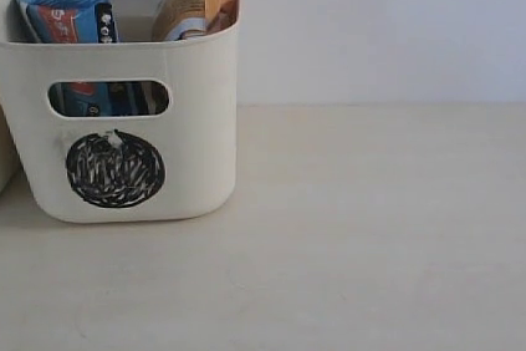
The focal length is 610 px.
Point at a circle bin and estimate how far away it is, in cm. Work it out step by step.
Position in the image: (85, 164)
Endpoints: (1, 102), (235, 106)
Apparent size = √((235 - 1)² + (106 - 102)²) = 234 px
True size ≈ 15.8 cm
Distance from the camera = focal length · true size / apparent size = 610 · 15.8 / 234 = 41.2 cm
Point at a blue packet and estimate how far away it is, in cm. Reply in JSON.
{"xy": [62, 14], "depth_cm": 45.3}
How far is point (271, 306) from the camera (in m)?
0.406
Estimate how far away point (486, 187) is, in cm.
53.4
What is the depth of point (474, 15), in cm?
61.6
